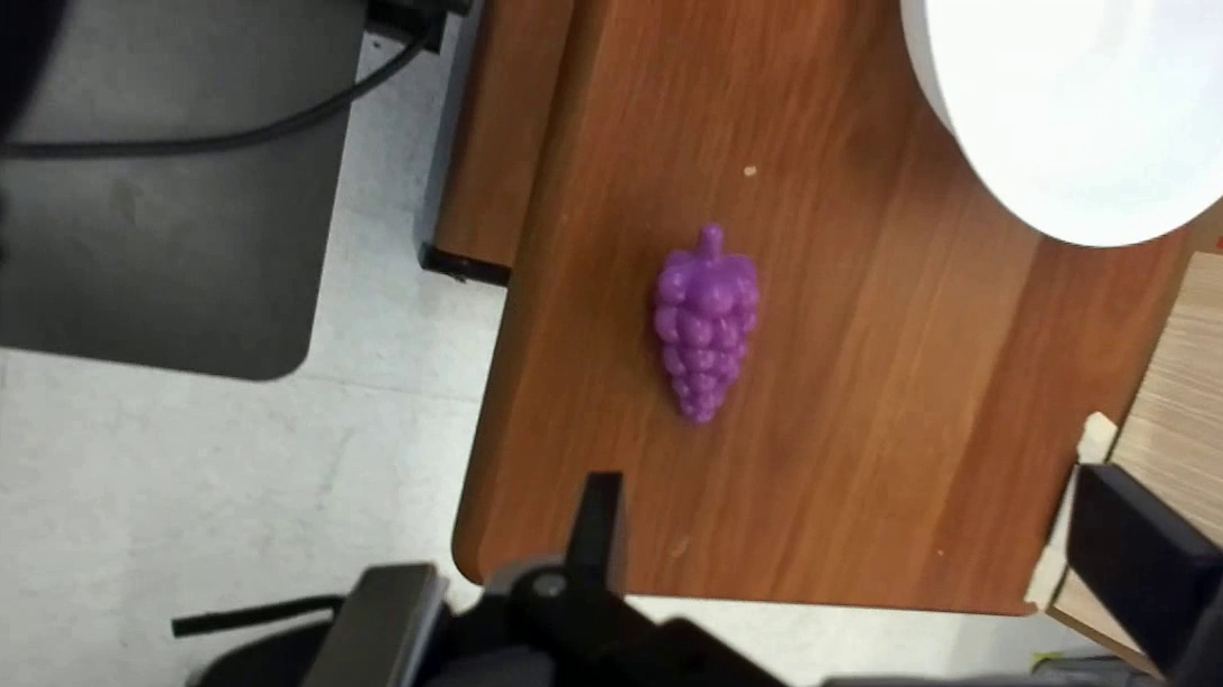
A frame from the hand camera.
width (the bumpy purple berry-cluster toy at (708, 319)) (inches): 1.6
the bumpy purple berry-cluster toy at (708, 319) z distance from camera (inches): 12.2
